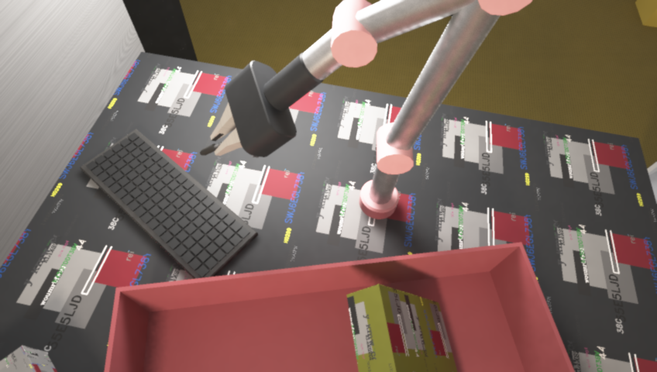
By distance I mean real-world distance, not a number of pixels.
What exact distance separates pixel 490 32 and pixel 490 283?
2016 mm

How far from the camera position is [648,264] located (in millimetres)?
734

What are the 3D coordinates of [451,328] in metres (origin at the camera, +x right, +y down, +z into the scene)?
(0.203, 0.235, 0.656)

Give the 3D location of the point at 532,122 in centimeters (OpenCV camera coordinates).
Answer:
(46.5, -14.4, 90.1)

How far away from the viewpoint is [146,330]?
62.7 centimetres

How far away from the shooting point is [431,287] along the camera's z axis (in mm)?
689

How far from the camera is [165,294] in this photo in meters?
0.585

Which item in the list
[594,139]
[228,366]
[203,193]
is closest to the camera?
[228,366]

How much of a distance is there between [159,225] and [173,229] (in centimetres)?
2.8

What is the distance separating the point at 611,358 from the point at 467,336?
23.6 centimetres

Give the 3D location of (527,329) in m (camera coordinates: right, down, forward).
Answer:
(0.306, 0.221, 0.609)

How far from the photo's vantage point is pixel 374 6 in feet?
1.472

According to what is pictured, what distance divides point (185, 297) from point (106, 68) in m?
0.550

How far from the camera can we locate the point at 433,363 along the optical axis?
53.9 cm

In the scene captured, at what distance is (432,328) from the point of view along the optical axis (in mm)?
584

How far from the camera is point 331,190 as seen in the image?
2.577 feet

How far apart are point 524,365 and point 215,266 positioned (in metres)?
0.526

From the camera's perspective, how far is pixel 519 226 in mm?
763

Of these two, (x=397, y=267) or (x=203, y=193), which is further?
(x=203, y=193)

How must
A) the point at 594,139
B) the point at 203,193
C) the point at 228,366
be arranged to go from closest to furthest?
1. the point at 228,366
2. the point at 203,193
3. the point at 594,139

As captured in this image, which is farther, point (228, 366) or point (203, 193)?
point (203, 193)

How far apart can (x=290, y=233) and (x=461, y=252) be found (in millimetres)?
304

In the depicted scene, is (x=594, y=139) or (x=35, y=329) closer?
(x=35, y=329)
